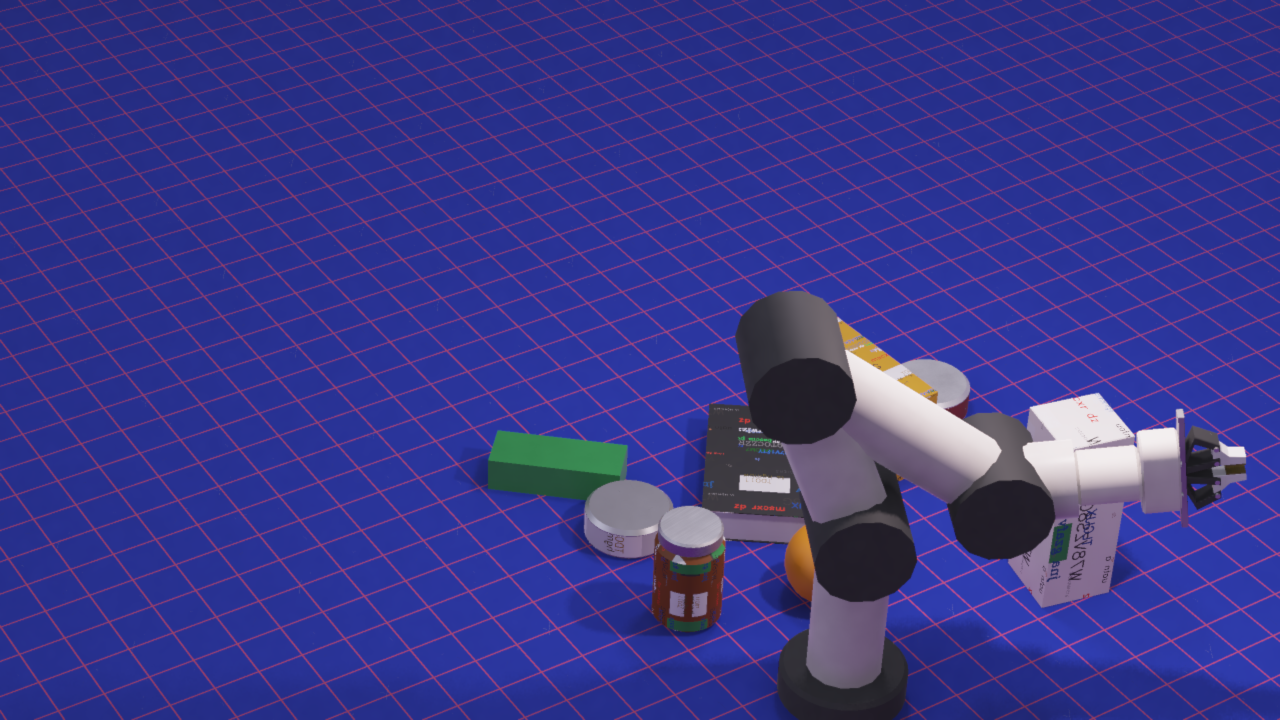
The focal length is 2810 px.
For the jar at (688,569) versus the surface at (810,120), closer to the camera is the jar at (688,569).
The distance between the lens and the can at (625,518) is 2.7 m.
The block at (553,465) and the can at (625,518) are 0.1 m apart.
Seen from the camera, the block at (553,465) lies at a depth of 2.7 m.
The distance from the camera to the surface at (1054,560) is 2.6 m.
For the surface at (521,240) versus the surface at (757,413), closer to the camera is the surface at (757,413).
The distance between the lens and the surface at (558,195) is 3.2 m.
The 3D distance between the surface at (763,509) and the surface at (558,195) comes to 0.6 m.
